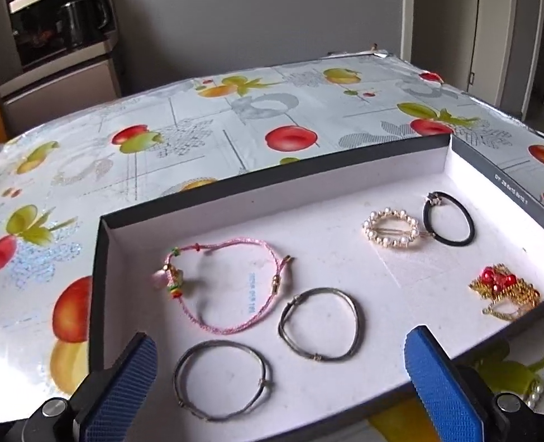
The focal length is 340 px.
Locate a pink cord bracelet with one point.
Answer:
(227, 287)

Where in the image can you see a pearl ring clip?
(392, 229)

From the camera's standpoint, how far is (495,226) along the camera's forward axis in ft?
0.759

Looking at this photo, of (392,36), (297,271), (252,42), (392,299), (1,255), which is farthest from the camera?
(392,36)

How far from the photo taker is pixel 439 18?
5.689 feet

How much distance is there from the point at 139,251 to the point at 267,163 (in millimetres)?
149

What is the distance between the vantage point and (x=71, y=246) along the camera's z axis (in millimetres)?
263

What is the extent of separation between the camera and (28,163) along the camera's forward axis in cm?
41.3

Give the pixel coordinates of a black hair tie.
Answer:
(450, 218)

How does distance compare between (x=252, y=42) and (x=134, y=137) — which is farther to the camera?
(x=252, y=42)

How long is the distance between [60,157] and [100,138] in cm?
6.3

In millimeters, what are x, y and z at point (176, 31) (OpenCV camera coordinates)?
(-377, -751, 1172)

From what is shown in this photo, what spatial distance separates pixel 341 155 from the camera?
0.252 m

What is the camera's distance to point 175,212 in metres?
0.236

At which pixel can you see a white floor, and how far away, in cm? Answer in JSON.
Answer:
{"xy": [394, 276], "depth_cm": 20.7}

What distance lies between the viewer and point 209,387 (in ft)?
0.534

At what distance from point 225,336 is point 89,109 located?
0.494 metres

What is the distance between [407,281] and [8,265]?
33.9 centimetres

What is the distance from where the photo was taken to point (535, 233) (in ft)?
0.648

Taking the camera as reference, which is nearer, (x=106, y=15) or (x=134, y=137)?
(x=134, y=137)

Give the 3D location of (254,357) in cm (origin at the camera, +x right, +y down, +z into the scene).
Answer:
(-0.9, 7.3, 17.3)
